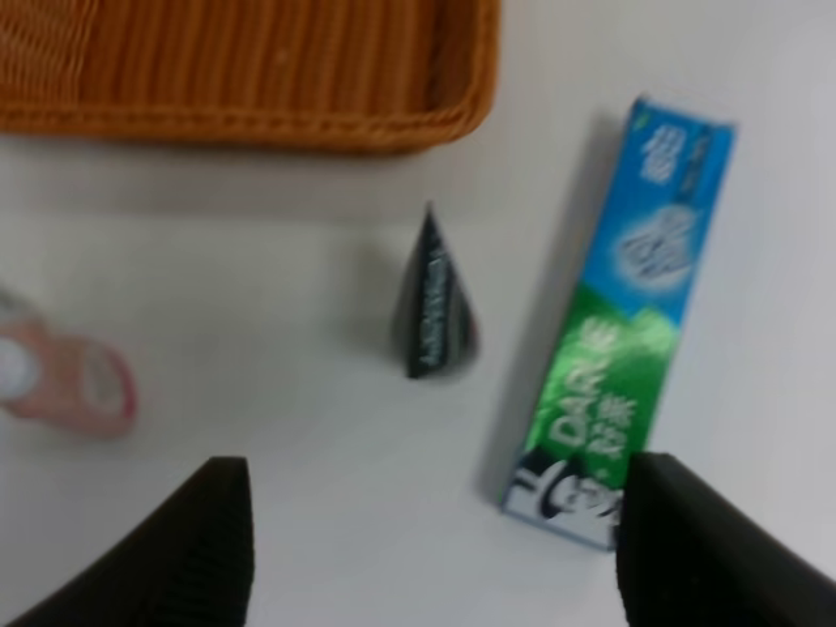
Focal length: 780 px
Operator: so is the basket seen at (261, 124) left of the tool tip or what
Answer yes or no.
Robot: Yes
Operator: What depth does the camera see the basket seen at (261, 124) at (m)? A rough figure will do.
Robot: 0.38
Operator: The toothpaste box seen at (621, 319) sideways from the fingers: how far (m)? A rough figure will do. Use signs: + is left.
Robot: -0.10
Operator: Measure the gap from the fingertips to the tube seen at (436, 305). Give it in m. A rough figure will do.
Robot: 0.23
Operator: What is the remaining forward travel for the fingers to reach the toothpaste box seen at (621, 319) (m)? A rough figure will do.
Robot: 0.26
